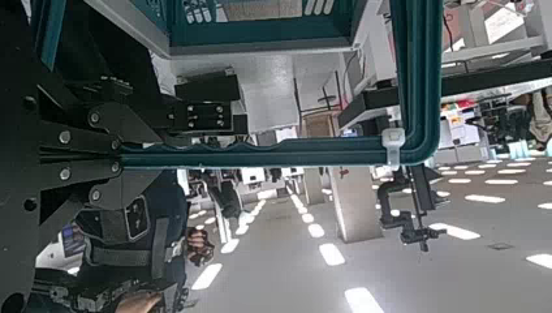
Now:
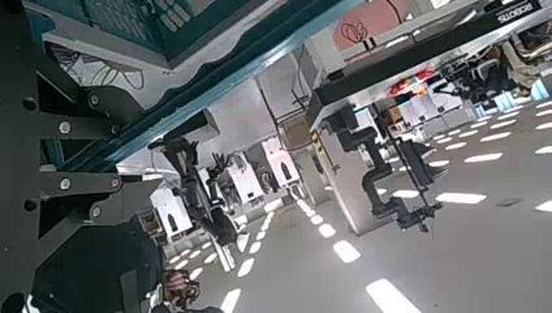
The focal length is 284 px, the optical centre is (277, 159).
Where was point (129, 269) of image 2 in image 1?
[164, 216]
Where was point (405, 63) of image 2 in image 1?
[452, 88]
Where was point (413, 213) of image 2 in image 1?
[418, 230]
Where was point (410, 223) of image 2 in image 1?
[413, 240]
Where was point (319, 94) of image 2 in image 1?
[365, 97]
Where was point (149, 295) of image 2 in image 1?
[173, 244]
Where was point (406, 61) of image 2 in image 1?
[453, 87]
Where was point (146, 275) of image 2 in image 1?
[175, 226]
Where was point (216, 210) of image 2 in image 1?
[227, 183]
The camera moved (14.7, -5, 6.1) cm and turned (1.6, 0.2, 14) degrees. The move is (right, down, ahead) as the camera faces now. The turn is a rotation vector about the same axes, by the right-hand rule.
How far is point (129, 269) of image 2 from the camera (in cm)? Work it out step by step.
Match in image 1: (164, 216)
Lens distortion: small
With the camera's turn undone = (164, 216) rotated by (-1.6, -0.2, -14) degrees = (180, 250)
Parallax in x = 180 − 129 = 51 px
Pixels from centre = 180 − 277 = -97 px
Depth = (focal length × move right − pixels from centre × move ahead) ÷ parallax = (284 × 14.7 − (-97) × 6.1) ÷ 51 = (4174.8 − (-591.7)) ÷ 51 = 4766.5 ÷ 51 = 93.5 cm
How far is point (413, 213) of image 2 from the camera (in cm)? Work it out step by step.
Match in image 1: (418, 230)
Lens distortion: small
With the camera's turn undone = (418, 230) rotated by (-1.6, -0.2, -14) degrees = (432, 202)
Parallax in x = 432 − 413 = 19 px
Pixels from centre = 432 − 277 = 155 px
Depth = (focal length × move right − pixels from centre × move ahead) ÷ parallax = (284 × 14.7 − 155 × 6.1) ÷ 19 = (4174.8 − 945.5) ÷ 19 = 3229.3 ÷ 19 = 170.0 cm
